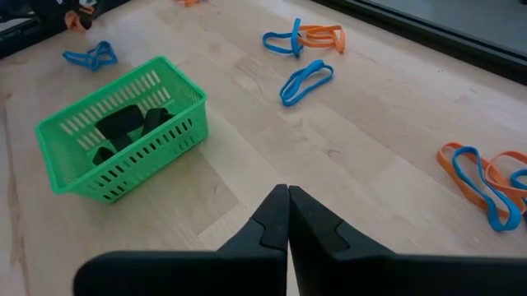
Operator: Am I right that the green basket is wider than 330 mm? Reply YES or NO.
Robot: NO.
